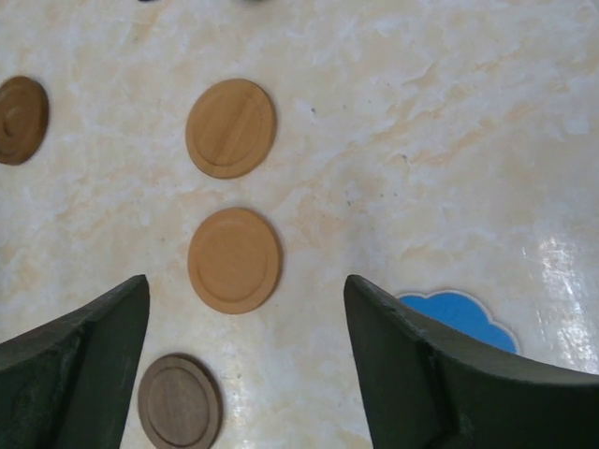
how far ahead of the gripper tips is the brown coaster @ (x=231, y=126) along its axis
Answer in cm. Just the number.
22.0

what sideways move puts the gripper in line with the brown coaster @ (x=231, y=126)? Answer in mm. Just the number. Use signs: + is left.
19

